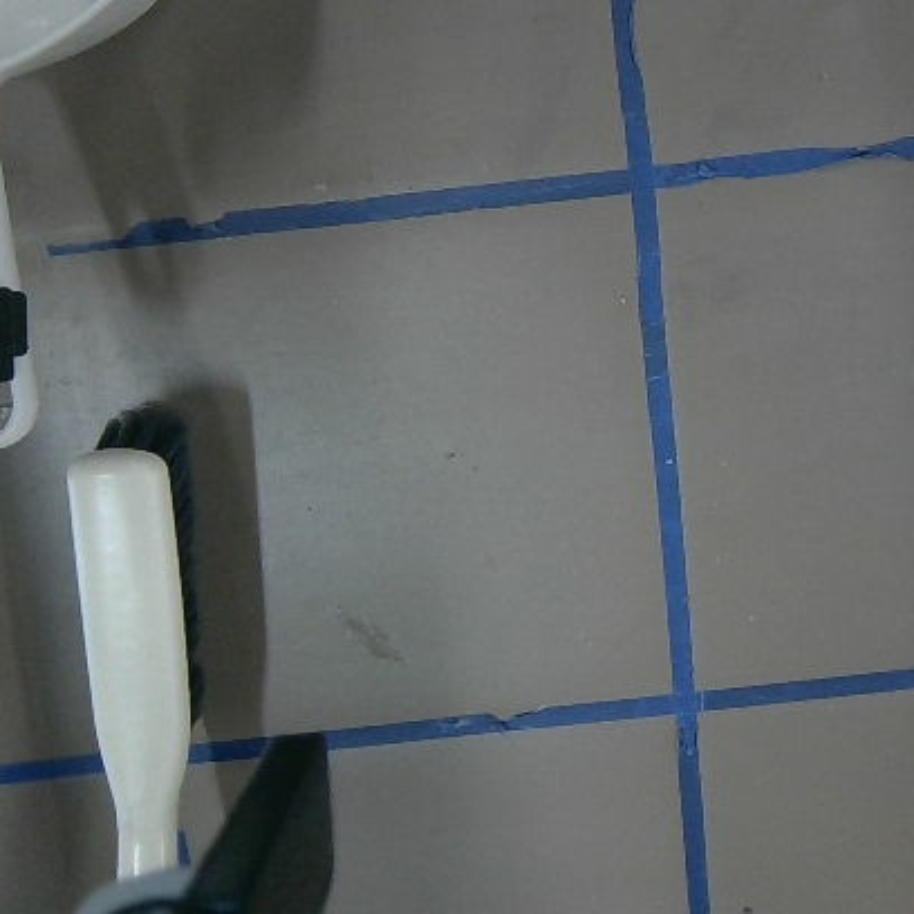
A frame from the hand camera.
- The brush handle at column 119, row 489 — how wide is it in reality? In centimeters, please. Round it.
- About 4 cm.
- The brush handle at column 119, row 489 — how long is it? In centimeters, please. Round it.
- About 17 cm.
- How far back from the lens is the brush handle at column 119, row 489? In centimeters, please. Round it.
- About 40 cm.
